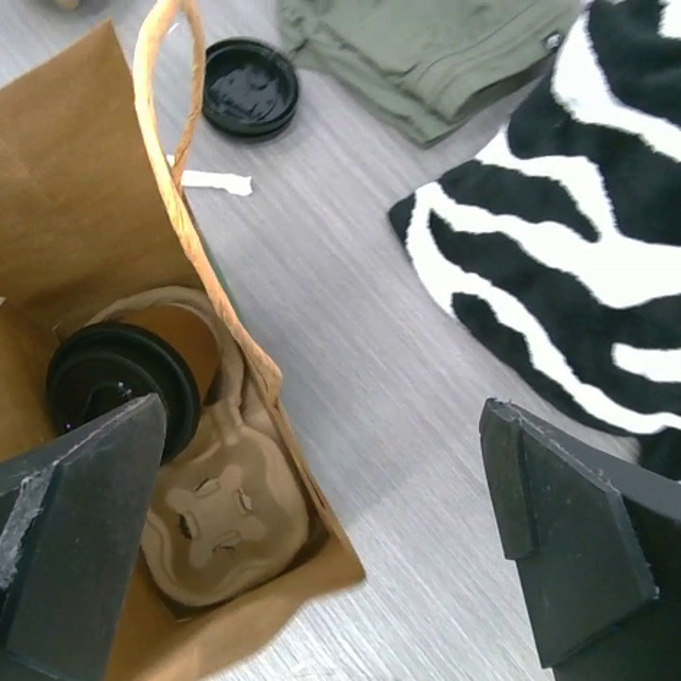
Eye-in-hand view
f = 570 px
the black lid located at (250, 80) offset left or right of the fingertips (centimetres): left 7.3
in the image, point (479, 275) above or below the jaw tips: above
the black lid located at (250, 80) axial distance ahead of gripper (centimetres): 41.5
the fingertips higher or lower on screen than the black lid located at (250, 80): lower
